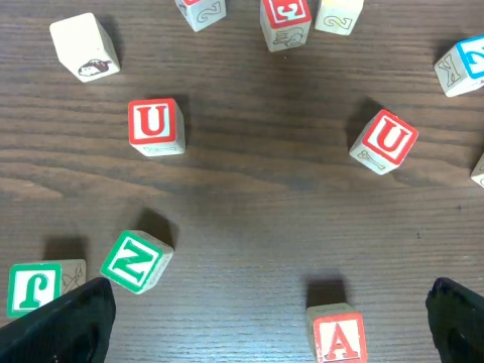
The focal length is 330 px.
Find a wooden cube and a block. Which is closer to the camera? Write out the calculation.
Wooden cube: pixel (336, 322), depth ≈ 19.6 cm
Block: pixel (87, 55), depth ≈ 21.9 cm
Comparison: 19.6 < 21.9
Answer: wooden cube
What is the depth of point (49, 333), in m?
0.07
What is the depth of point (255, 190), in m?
0.24
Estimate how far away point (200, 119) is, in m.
0.24
